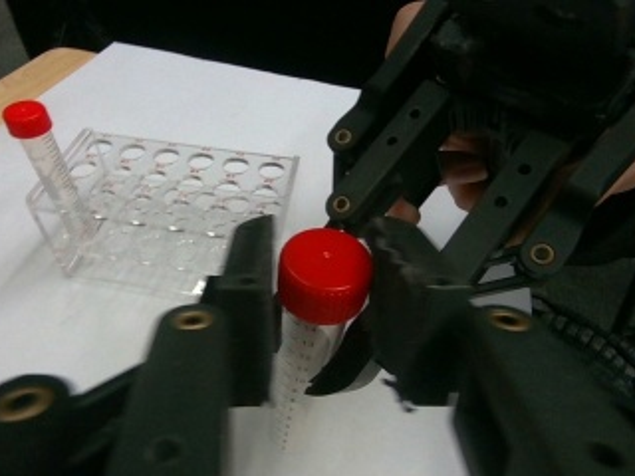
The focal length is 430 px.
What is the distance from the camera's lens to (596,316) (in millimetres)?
1135

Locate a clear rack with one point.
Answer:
[169,203]

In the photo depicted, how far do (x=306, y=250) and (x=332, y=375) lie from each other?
0.046 m

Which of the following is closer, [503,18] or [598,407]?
[598,407]

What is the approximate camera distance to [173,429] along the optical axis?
0.157 feet

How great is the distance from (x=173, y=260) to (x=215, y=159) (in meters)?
0.075

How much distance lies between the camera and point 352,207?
129 mm

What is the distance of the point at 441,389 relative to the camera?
0.078 meters

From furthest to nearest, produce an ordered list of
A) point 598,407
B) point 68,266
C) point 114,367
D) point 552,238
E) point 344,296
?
1. point 68,266
2. point 114,367
3. point 552,238
4. point 344,296
5. point 598,407

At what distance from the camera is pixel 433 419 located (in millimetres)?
253

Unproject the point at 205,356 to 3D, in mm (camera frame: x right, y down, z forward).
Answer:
(-16, 17, 60)

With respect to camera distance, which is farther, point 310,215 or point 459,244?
point 310,215

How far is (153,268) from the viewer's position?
291 millimetres

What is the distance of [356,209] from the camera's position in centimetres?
12.9

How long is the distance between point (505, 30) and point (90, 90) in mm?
465

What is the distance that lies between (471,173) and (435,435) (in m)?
0.153

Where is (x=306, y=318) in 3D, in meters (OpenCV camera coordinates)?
(-0.002, 0.017, 0.089)

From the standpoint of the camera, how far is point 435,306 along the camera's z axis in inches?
2.83
